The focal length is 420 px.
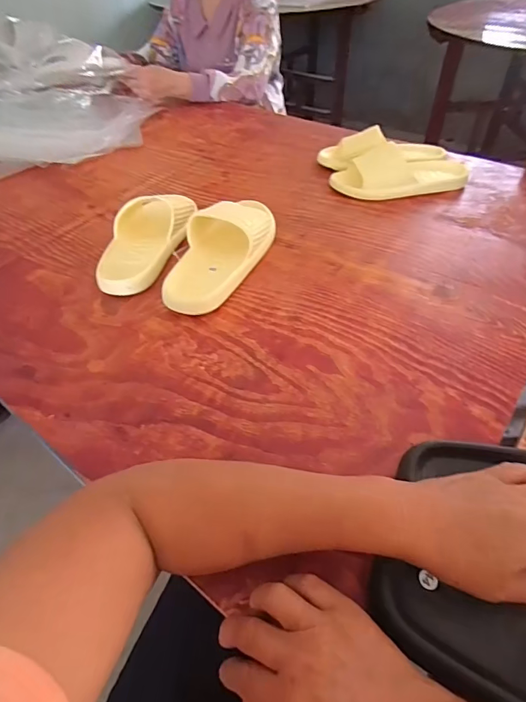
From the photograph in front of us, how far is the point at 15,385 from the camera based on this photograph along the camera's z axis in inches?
18.30

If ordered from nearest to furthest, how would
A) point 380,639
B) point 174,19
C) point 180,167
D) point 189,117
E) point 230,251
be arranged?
point 380,639, point 230,251, point 180,167, point 189,117, point 174,19

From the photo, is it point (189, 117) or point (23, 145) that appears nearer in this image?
point (23, 145)

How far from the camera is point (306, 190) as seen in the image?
2.534 ft

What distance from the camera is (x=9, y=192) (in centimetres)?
82.1

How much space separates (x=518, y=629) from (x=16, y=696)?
0.297 meters

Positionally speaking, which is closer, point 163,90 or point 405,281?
point 405,281

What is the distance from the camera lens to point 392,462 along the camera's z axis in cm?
38.0

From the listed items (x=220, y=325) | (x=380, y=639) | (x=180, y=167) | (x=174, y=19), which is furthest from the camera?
(x=174, y=19)

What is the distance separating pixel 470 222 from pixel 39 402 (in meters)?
0.684

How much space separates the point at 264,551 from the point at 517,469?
21.0 cm

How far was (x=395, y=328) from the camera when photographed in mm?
507

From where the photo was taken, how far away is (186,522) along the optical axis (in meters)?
0.282

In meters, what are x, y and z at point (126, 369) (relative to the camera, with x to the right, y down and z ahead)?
(-0.158, 0.022, 0.480)

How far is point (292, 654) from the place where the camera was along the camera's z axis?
0.244 meters

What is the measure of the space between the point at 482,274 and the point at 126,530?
551 mm

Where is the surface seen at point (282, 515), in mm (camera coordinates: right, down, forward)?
(14, 115, 291)

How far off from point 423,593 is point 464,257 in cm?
47.7

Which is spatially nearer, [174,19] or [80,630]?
[80,630]

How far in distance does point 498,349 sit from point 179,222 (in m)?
0.480

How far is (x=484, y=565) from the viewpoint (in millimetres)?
259

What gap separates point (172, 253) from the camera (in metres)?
0.606

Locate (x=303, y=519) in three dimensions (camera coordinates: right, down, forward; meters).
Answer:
(0.028, 0.118, 0.291)
